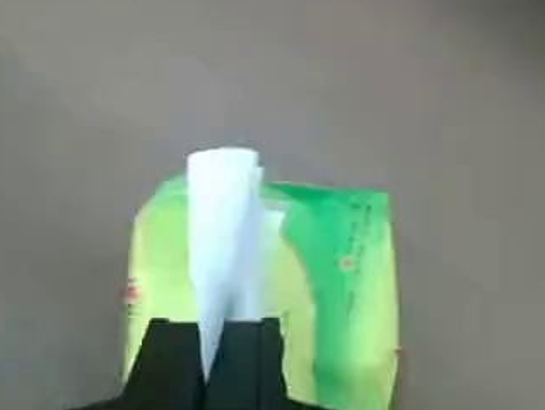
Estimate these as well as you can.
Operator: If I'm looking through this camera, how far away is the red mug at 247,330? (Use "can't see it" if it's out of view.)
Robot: can't see it
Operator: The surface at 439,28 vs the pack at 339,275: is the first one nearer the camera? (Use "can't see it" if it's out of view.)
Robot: No.
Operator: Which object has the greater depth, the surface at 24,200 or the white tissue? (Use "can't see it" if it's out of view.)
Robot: The surface at 24,200.
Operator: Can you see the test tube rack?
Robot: No.
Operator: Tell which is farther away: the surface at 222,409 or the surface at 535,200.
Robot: The surface at 535,200.
